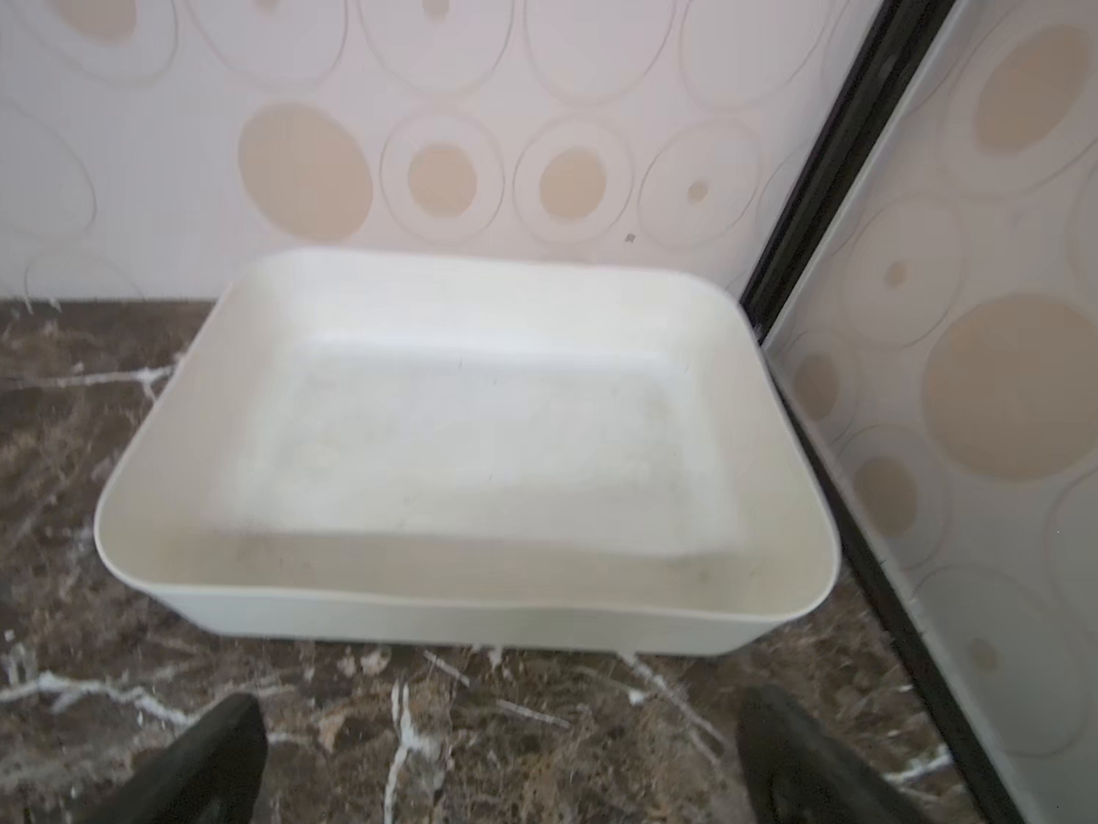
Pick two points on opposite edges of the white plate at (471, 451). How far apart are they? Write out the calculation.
Physical size ≈ 36.2 cm
Edges: (136, 435), (806, 465)
Size in pixels = √((806 - 136)² + (465 - 435)²) = 671 px
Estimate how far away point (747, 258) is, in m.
0.483
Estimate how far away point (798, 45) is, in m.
0.359
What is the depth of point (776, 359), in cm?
50.3
